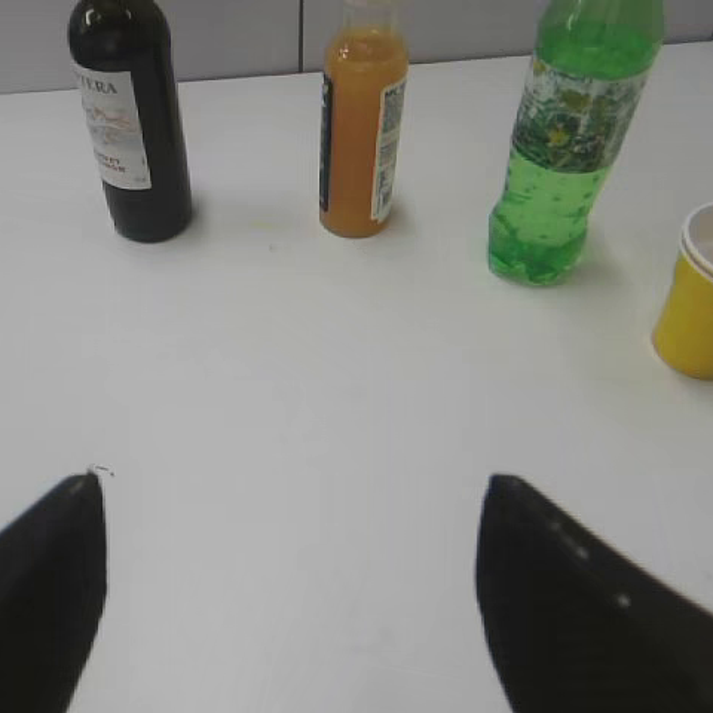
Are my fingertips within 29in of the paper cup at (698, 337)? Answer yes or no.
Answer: Yes
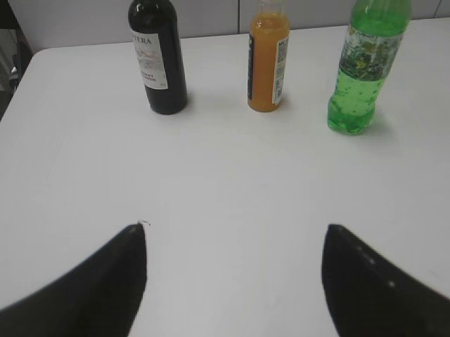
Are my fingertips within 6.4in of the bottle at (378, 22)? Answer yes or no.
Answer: No
